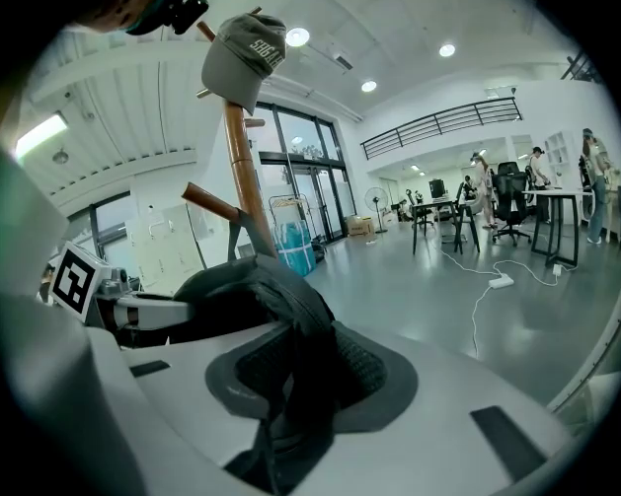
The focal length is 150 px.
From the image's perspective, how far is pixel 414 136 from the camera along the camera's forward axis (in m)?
3.619

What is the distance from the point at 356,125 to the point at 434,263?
6.135 m

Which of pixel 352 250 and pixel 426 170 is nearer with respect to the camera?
pixel 352 250

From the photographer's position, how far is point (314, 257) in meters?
2.685

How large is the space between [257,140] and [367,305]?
12.355ft

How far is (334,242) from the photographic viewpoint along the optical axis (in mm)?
4503

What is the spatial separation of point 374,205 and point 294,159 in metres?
2.828

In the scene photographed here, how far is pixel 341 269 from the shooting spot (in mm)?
2331

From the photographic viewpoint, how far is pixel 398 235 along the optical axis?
340.7 cm

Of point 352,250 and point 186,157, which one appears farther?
point 352,250

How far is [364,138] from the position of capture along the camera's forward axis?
4929 mm

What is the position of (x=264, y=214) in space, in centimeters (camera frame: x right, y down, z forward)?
(-6.4, -4.6, 19.9)

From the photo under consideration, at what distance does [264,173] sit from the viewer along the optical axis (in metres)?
3.064

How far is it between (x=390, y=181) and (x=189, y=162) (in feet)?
20.482

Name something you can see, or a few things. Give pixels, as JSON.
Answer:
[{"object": "black strap", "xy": [295, 325]}]

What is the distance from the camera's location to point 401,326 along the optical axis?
0.913 metres

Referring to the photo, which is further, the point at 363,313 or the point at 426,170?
the point at 426,170

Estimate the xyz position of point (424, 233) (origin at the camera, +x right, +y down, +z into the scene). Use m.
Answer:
(2.583, -0.341, 2.909)
